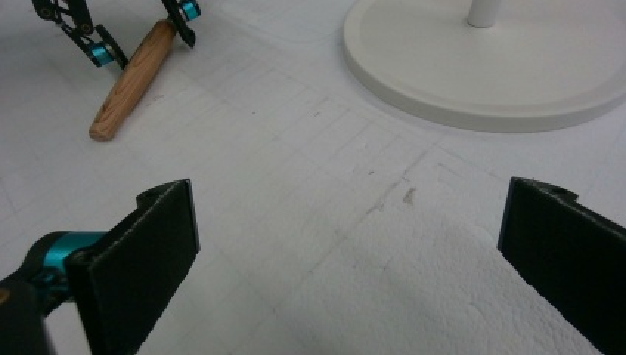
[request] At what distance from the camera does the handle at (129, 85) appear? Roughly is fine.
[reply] About 23 cm.
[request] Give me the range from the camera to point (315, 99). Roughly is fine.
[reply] Close to 22 cm.
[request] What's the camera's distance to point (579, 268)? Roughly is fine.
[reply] Close to 7 cm.
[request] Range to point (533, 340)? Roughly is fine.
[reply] About 12 cm from the camera.
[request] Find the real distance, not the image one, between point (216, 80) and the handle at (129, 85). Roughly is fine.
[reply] 6 cm or so.
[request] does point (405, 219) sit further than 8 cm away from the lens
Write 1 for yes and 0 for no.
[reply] 1
